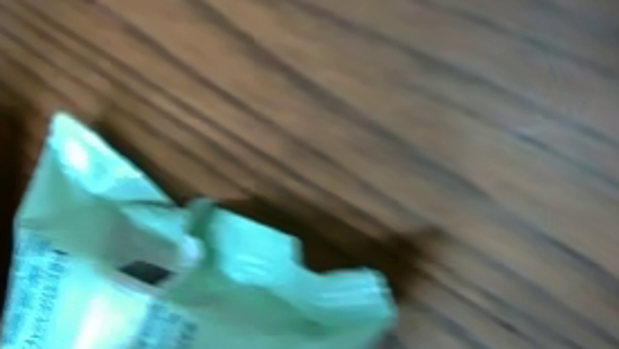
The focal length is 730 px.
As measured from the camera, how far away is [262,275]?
113 millimetres

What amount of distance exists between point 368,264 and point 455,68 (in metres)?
0.037

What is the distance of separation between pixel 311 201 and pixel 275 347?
0.035 meters

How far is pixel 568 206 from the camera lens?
0.375 feet

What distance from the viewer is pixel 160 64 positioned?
14.5 centimetres

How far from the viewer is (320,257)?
0.441 ft

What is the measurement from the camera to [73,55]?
155 mm

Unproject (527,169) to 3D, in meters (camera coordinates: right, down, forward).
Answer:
(0.033, 0.000, 0.116)

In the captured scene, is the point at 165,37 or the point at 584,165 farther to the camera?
the point at 165,37

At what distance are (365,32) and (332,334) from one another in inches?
2.00

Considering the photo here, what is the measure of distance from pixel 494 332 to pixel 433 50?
0.154ft

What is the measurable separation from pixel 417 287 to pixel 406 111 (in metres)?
0.030

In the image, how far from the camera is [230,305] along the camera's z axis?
11.0 centimetres

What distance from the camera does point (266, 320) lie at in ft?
0.355

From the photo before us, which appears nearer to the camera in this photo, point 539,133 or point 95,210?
point 539,133

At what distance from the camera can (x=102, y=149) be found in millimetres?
144

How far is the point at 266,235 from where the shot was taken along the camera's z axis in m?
0.115

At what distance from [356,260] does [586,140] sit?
0.043 metres

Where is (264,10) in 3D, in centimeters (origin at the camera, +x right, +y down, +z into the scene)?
(-0.8, -2.9, 13.3)

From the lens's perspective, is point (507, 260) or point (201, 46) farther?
point (201, 46)

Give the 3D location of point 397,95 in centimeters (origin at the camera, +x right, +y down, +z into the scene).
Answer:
(1.4, -1.3, 12.4)
